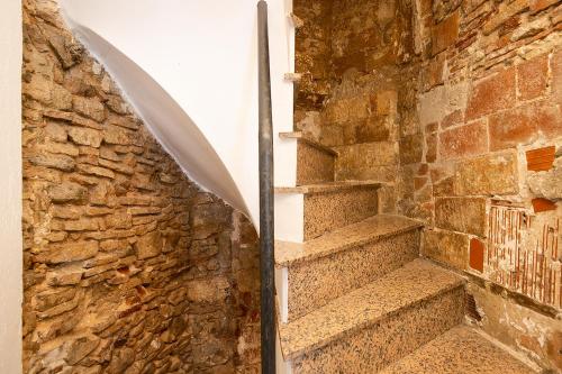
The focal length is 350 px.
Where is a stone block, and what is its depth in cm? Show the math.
Location: (488, 175)
Edges: (454, 182), (516, 170)
Apparent span = √((516 − 454)² + (182 − 170)²) = 63 px
Actual span ≈ 25.7 cm
Distance = focal length × actual span ÷ apparent span = 350 × 25.7 ÷ 63 = 142.8 cm
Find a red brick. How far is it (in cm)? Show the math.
Location: (492, 94)
Edges: (467, 116), (514, 75)
Apparent span = √((514 − 467)² + (116 − 75)²) = 62 px
Actual span ≈ 25.2 cm
Distance = focal length × actual span ÷ apparent span = 350 × 25.2 ÷ 62 = 142.3 cm
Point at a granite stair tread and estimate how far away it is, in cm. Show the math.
Location: (366, 306)
Edges: (281, 344), (450, 272)
Apparent span = √((450 − 281)² + (344 − 272)²) = 184 px
Actual span ≈ 65.9 cm
Distance = focal length × actual span ÷ apparent span = 350 × 65.9 ÷ 184 = 125.4 cm
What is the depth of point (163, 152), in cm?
190.8
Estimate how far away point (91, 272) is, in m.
1.50
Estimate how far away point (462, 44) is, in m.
1.57
